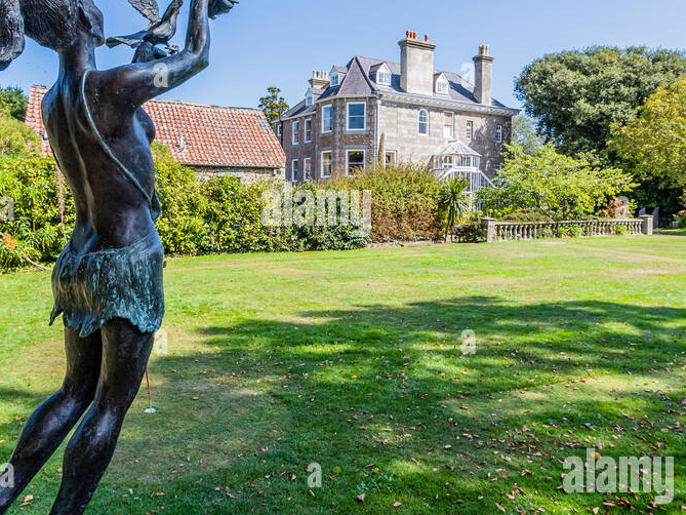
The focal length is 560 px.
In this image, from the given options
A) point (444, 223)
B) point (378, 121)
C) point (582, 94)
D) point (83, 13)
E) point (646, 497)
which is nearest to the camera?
point (83, 13)

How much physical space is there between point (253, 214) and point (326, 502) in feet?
57.2

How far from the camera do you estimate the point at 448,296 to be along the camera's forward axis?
12060 millimetres

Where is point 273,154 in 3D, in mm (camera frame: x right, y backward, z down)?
(-3736, -29202, -5453)

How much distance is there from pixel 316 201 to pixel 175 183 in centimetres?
583

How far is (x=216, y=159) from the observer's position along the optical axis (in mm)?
27644

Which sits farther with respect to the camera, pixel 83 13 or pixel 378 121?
pixel 378 121

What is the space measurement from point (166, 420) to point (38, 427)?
3.23m

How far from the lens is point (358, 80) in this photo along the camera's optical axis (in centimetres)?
3765

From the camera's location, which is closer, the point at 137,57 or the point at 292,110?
the point at 137,57

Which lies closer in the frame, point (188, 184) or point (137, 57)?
point (137, 57)

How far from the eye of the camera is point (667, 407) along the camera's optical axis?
5.90 metres

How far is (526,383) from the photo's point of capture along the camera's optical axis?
21.8ft

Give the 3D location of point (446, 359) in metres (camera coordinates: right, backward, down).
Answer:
(1.37, -7.54, 1.36)

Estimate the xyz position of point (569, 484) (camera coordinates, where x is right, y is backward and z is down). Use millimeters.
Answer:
(1732, -4389, 1745)

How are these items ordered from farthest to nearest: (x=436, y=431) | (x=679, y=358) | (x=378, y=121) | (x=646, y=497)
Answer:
(x=378, y=121), (x=679, y=358), (x=436, y=431), (x=646, y=497)

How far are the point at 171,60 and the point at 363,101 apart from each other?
117ft

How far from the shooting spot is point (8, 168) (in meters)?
16.2

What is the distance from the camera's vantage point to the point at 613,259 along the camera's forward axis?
61.3ft

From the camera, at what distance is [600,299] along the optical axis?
1165 cm

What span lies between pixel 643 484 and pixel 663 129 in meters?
36.4

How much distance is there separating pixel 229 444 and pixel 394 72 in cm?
3801

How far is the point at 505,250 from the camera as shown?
70.4 ft
